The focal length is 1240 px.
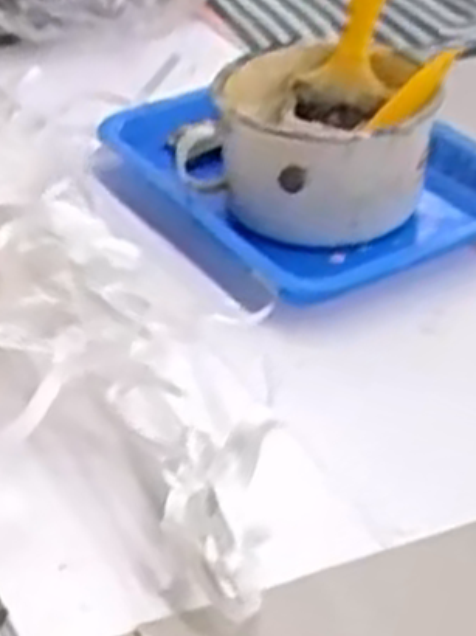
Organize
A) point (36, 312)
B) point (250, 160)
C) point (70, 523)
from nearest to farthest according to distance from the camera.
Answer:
point (70, 523) < point (36, 312) < point (250, 160)

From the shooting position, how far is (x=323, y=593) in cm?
61.0

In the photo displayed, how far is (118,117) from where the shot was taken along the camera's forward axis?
0.983 metres

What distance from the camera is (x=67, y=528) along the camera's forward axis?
65.1 cm

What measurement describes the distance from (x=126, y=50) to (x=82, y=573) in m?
0.659

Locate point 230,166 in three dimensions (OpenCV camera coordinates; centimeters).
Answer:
(-0.6, -10.4, 89.1)

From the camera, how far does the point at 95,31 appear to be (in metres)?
1.177

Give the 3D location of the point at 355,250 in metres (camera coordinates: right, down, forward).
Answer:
(0.079, -0.044, 0.864)

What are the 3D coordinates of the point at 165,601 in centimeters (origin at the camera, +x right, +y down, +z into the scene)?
(-3.6, 14.1, 60.9)

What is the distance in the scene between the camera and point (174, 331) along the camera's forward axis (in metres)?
0.703

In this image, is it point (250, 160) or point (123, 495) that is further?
point (250, 160)

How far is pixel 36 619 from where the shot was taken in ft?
1.947

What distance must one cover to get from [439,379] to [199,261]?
8.25 inches

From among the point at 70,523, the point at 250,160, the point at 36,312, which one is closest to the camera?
the point at 70,523

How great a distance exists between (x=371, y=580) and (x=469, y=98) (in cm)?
61.5

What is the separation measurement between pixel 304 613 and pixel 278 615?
0.013 metres

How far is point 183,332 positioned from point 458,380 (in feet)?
0.570

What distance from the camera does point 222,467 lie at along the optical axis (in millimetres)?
634

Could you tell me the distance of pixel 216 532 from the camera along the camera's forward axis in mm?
607

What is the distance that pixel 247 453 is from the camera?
0.631 m

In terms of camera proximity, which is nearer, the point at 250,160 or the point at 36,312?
the point at 36,312

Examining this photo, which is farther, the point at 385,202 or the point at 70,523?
the point at 385,202

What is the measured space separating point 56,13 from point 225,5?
20.9 cm
